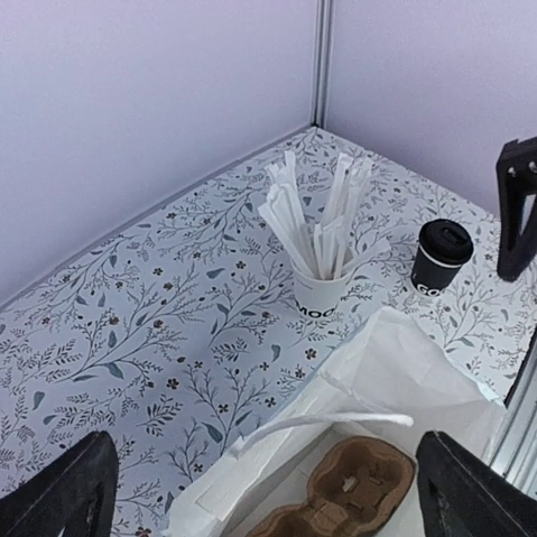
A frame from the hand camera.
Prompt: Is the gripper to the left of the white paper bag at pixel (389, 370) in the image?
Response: yep

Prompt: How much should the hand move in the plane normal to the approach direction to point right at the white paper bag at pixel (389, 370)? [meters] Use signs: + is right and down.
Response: 0.095, 0.107

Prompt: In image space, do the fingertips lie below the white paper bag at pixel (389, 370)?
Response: yep

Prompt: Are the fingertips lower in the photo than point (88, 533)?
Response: nope

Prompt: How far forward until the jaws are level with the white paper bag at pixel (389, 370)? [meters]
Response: 0.154

